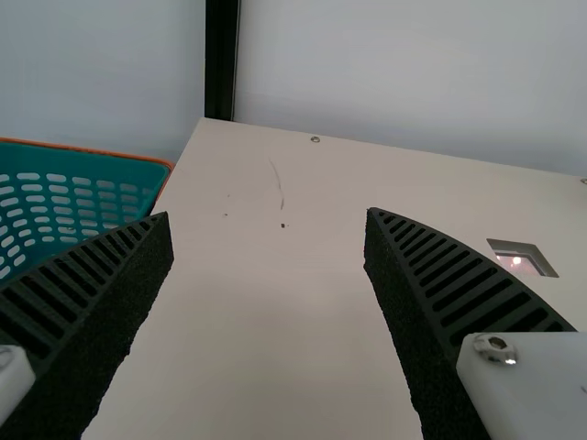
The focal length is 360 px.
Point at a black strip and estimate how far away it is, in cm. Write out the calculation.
Pixel: (215, 96)
Edges: (205, 59), (236, 60)
Size in pixels = √((236 - 205)² + (60 - 59)²) = 31 px
Real size ≈ 4.1 cm
Depth = focal length · real size / size in pixels = 360 · 4.1 / 31 = 47.6 cm
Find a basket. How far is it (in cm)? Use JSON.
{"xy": [64, 194], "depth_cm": 52.2}
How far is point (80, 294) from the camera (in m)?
0.087
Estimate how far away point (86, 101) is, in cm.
56.3
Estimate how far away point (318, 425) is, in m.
0.220
